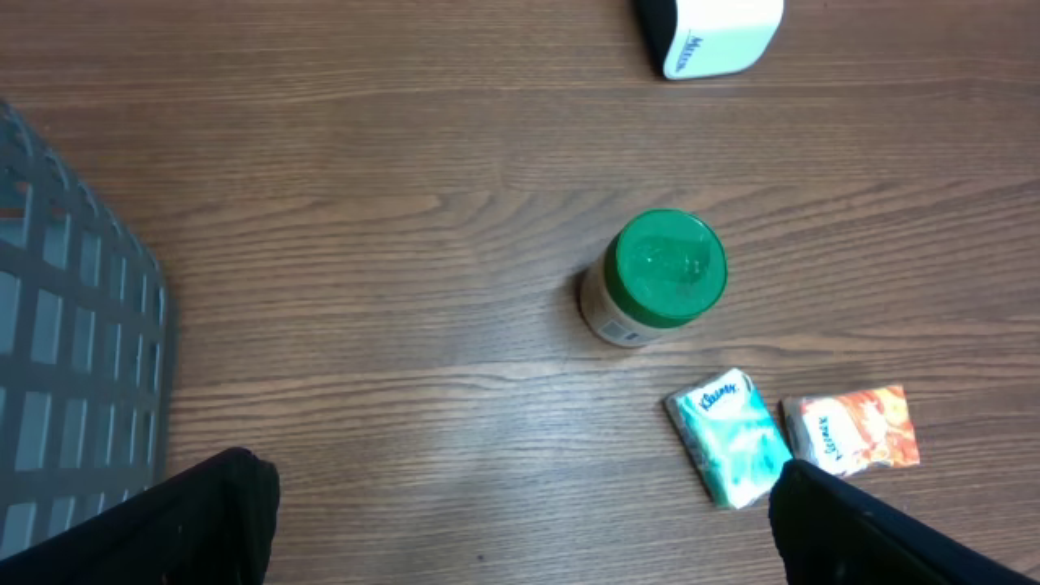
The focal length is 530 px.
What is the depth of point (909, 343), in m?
0.392
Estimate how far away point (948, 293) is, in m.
0.409
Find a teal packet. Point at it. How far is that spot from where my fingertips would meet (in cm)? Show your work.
Where the fingertips would meet: pixel (516, 481), depth: about 9.5 cm
Teal packet: pixel (732, 436), depth: about 32.5 cm
Ahead = object depth - fingertip depth = 32.5 - 9.5 = 23.0 cm
Right of the fingertips: about 13.1 cm
Down from the fingertips: about 5.4 cm
Distance = sqrt(ahead^2 + right^2 + down^2) = sqrt(23.0^2 + 13.1^2 + 5.4^2) = 27.0 cm
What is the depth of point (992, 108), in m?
0.470
